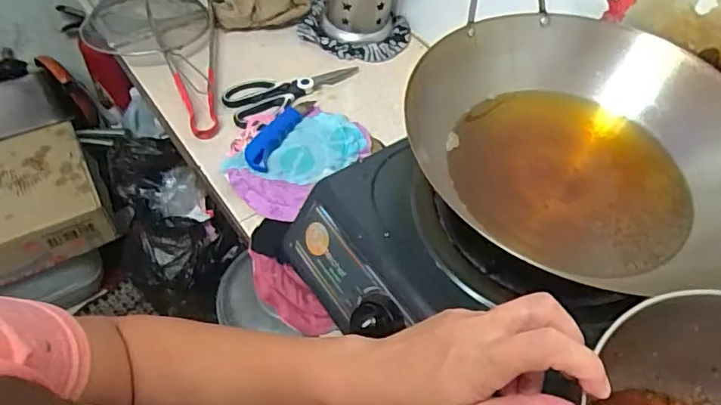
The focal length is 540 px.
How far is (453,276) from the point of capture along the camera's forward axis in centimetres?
48.2

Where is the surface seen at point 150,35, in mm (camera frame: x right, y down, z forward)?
(-306, -244, 788)

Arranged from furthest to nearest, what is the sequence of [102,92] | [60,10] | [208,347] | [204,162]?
[102,92] > [60,10] > [204,162] > [208,347]

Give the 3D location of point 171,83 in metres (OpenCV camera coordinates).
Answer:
(-0.255, -0.161, 0.732)

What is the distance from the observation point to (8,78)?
1318mm

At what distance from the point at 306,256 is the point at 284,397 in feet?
0.714

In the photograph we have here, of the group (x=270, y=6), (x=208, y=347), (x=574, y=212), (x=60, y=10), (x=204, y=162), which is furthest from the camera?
(x=60, y=10)

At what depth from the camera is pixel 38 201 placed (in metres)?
1.162

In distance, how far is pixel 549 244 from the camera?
0.475m

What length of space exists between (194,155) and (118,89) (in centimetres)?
106.4

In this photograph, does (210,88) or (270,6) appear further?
(270,6)

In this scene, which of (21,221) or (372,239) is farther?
(21,221)

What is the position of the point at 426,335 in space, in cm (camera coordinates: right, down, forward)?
(3.9, 7.9, 31.8)

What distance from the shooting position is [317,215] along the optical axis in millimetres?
530

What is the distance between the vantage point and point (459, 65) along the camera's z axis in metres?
0.530

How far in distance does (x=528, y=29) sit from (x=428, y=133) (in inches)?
6.32

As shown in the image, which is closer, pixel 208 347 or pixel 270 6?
pixel 208 347

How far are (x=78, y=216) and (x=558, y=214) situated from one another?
104.4 cm

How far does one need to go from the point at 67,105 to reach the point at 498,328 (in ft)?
4.717

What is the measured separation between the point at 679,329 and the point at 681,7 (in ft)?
1.065

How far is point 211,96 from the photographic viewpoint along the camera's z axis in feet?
2.314

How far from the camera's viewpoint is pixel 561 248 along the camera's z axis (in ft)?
1.552

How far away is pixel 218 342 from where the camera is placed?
0.366 m
